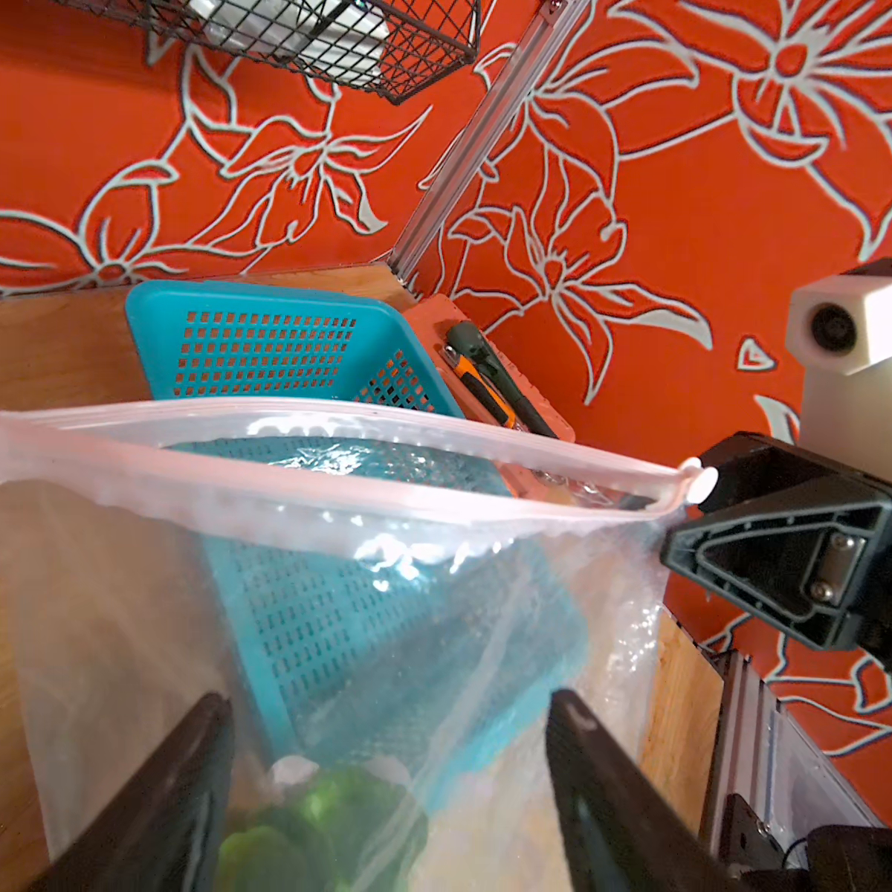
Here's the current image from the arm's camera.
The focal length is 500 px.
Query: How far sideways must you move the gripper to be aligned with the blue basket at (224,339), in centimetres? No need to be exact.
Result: 14 cm to the left.
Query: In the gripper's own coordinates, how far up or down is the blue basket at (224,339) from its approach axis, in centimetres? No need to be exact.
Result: 4 cm down.
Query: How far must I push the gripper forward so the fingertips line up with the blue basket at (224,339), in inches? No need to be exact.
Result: 14 in.
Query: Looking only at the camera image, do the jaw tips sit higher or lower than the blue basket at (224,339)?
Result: Lower.
